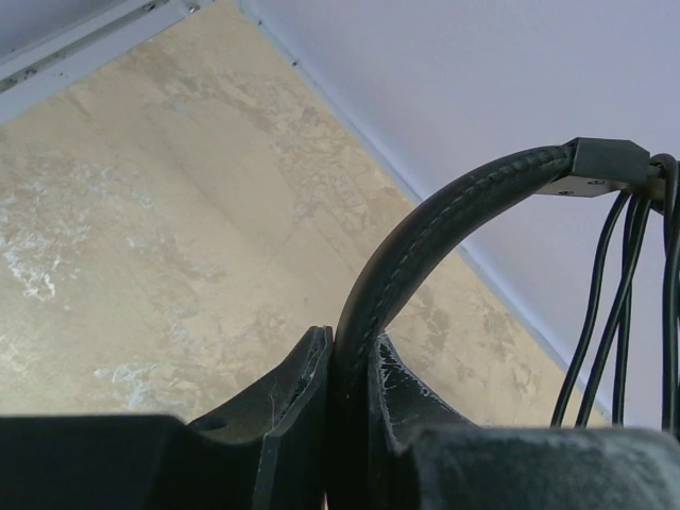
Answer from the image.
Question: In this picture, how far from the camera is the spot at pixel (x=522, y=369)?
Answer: Around 585mm

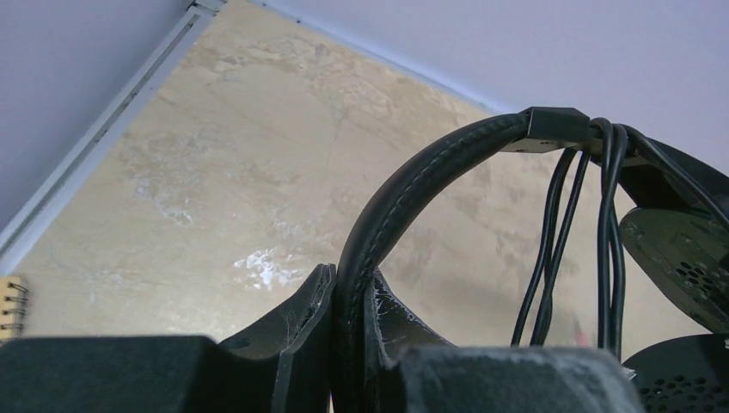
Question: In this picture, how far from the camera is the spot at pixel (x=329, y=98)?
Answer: Around 509mm

